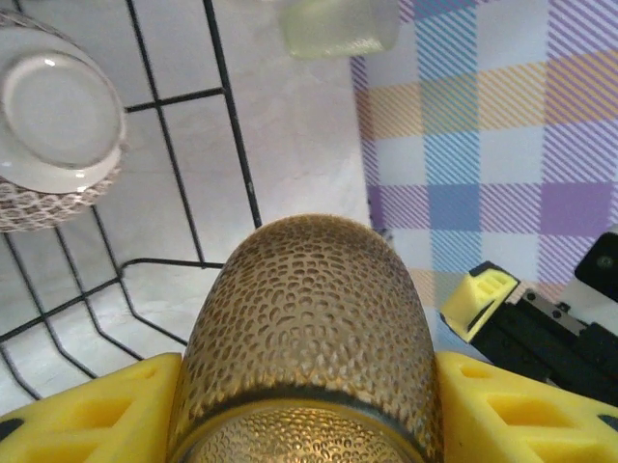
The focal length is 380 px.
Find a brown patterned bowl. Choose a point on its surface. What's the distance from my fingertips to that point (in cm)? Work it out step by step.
Where the fingertips would meet: at (306, 376), depth ≈ 9.3 cm
Brown patterned bowl: at (310, 366), depth ≈ 7.0 cm
Ahead = object depth - fingertip depth = 7.0 - 9.3 = -2.3 cm
Right of the fingertips ≈ 0.0 cm
Down from the fingertips ≈ -1.1 cm
Total distance = √(ahead² + right² + down²) = √((-2.3)² + 0.0² + (-1.1)²) = 2.5 cm
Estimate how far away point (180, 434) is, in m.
0.069
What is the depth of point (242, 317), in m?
0.081
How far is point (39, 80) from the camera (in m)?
0.163
